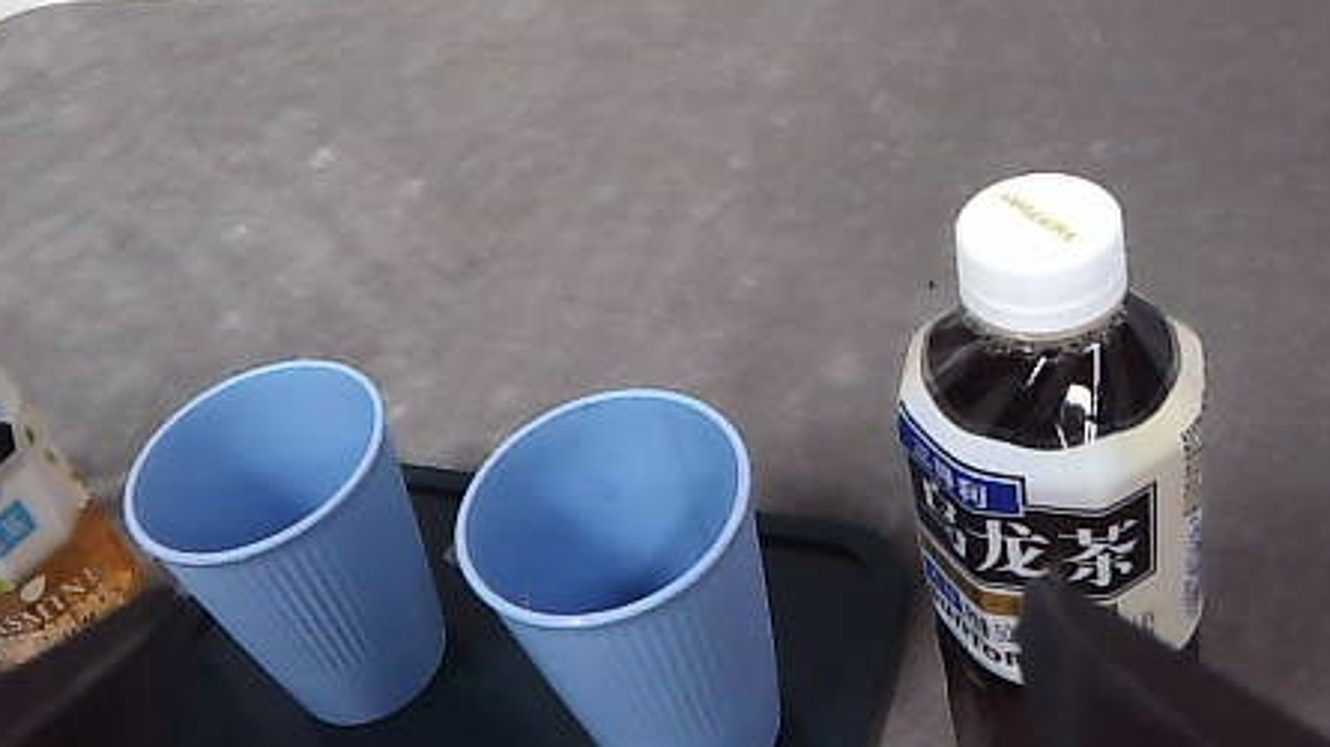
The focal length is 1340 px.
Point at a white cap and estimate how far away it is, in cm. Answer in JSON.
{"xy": [1041, 237], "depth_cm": 25.1}
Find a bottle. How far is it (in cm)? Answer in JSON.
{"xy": [1053, 395], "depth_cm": 25.7}
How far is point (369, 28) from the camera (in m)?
0.855
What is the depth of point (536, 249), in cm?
63.7
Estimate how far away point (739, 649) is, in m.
0.366
